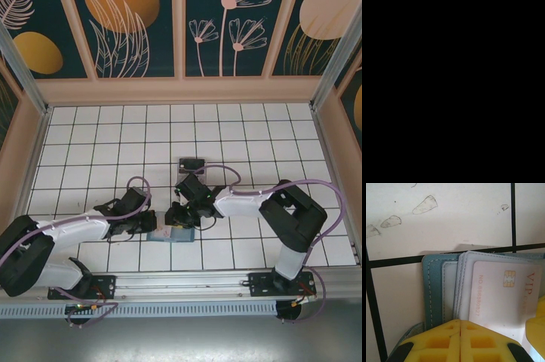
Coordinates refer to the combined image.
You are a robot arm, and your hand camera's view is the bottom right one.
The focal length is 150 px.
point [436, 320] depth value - 9 cm
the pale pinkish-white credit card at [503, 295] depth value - 10 cm
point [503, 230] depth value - 11 cm
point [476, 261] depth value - 9 cm
